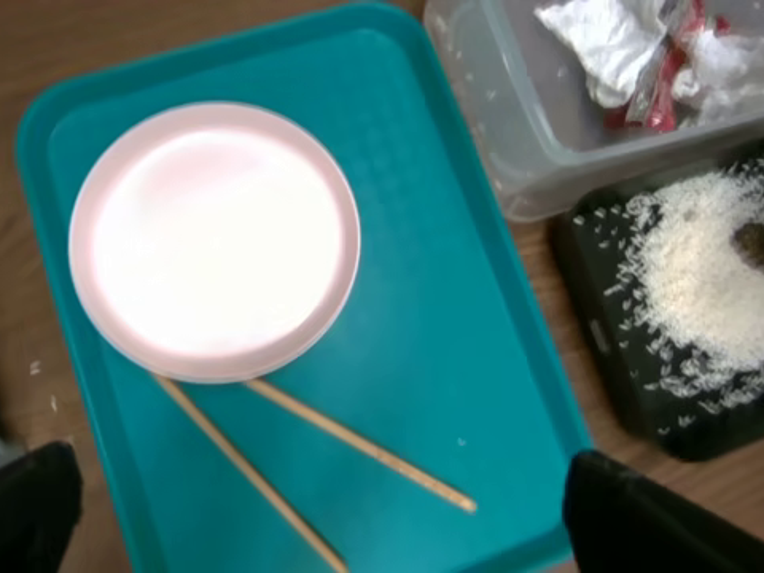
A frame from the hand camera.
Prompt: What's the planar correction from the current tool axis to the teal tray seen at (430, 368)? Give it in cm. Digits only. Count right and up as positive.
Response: 7, -14

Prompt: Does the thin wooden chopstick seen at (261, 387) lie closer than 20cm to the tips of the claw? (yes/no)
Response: no

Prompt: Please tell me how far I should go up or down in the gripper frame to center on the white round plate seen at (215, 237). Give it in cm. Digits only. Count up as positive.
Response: -5

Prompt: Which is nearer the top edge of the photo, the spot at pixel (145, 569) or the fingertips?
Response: the fingertips

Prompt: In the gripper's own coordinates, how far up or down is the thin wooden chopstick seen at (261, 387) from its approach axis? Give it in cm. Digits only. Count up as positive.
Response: -14

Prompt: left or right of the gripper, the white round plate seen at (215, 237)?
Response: left

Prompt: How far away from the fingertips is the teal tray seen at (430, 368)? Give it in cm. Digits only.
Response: 27

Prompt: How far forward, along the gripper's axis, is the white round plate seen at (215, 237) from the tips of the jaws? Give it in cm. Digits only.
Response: 26

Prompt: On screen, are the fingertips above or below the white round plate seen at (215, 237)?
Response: below

